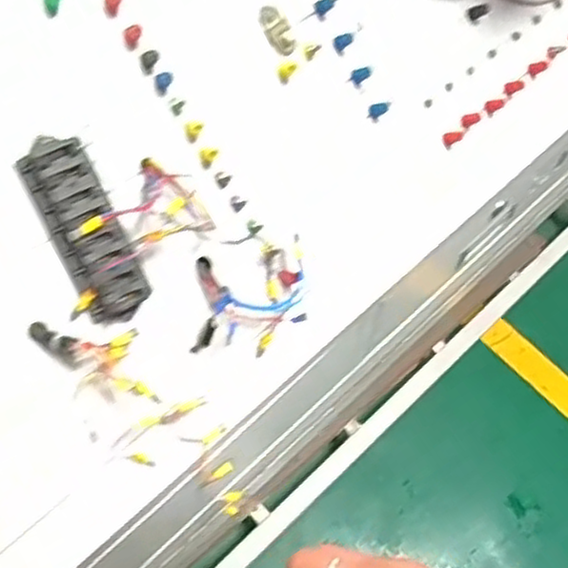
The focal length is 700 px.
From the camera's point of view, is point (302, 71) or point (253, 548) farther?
point (253, 548)

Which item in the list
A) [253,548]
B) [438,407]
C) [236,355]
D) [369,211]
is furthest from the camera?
[438,407]

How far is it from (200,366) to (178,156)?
0.17 meters

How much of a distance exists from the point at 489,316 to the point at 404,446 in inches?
14.94

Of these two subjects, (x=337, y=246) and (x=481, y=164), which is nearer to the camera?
(x=337, y=246)

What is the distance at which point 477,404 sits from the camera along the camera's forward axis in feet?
5.57

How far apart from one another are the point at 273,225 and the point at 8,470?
0.936 feet

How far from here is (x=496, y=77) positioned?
2.395ft

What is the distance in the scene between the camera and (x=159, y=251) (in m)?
0.56

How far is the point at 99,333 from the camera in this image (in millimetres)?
530

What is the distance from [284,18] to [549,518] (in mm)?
1408

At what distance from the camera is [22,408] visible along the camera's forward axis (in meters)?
0.52

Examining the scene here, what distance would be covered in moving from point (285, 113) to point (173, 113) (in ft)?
0.34

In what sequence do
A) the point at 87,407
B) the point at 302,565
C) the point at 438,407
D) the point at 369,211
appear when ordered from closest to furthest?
the point at 302,565
the point at 87,407
the point at 369,211
the point at 438,407

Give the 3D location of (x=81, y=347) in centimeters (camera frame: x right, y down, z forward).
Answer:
(-14.8, 4.6, 50.8)

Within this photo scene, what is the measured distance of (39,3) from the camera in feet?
1.70

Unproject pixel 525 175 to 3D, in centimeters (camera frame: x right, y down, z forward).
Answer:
(28.5, -12.8, 83.0)

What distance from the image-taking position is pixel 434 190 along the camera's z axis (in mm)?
694

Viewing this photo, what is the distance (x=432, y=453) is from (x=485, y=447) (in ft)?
0.45

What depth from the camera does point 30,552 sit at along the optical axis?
0.77 metres

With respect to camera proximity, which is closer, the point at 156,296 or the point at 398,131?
the point at 156,296

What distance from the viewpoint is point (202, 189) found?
0.58 m

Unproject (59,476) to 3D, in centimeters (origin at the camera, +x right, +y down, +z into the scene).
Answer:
(-17.6, 15.1, 54.5)
